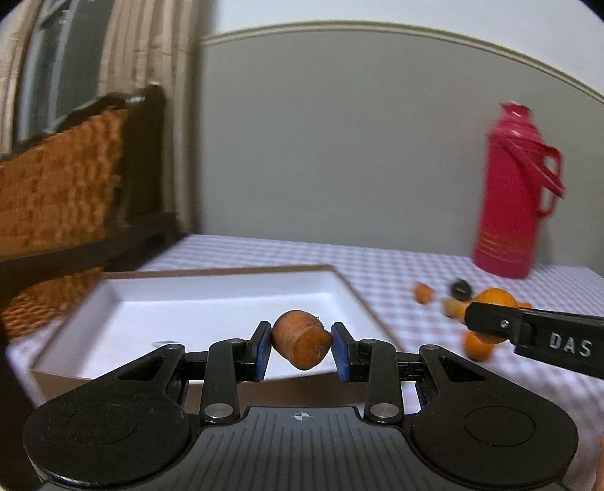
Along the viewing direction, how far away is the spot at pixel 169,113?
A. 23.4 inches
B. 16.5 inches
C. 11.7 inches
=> A. 23.4 inches
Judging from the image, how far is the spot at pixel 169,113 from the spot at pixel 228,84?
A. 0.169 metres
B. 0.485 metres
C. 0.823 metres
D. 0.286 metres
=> A. 0.169 metres
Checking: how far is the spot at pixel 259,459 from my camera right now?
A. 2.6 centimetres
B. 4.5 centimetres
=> B. 4.5 centimetres
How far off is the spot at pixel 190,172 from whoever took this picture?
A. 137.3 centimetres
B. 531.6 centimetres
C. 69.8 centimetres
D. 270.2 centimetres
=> C. 69.8 centimetres
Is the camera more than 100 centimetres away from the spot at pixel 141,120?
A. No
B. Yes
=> A. No
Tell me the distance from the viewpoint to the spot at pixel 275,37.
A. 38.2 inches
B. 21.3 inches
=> B. 21.3 inches
